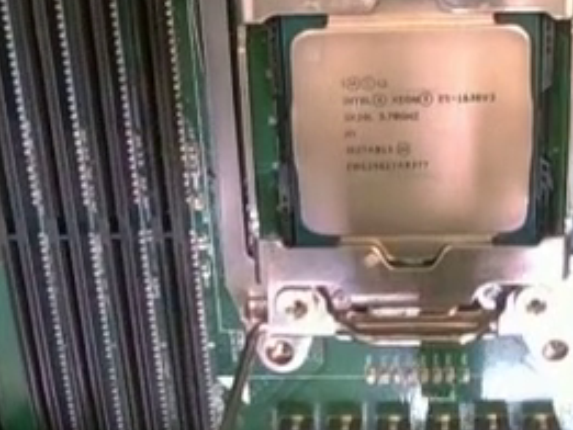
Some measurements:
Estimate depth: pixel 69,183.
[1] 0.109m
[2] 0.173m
2
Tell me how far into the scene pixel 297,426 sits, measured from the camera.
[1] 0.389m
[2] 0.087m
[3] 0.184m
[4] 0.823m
3
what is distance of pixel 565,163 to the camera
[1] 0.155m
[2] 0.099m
1
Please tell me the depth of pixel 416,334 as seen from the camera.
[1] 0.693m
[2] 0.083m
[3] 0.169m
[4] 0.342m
3
